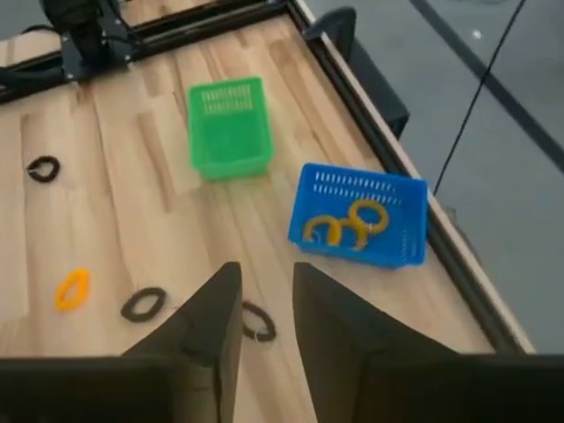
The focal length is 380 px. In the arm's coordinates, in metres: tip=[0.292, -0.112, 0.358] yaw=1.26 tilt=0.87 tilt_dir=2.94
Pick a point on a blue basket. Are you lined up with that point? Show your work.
Blue basket: at (348, 226)
Where the gripper would land if it went straight down: (280, 387)
Gap right in the image ≈ 0.100 m
Gap up in the image ≈ 0.195 m
Image right, in the arm's axes = (cos(yaw), sin(yaw)) = (cos(1.26), sin(1.26)) = (0.306, 0.952)
Image up, in the arm's axes = (-sin(yaw), cos(yaw)) = (-0.952, 0.306)
Move = gap right · image right + gap up · image up = 0.100 · (0.306, 0.952) + 0.195 · (-0.952, 0.306) = (-0.155, 0.155) m
Target = tip + move = (0.292, -0.112) + (-0.155, 0.155) = (0.137, 0.043) m
Length of the move = √((-0.155)² + 0.155²) = 0.219 m
Lined up (within 0.02 m)? 0.219 ≥ 0.02, so no
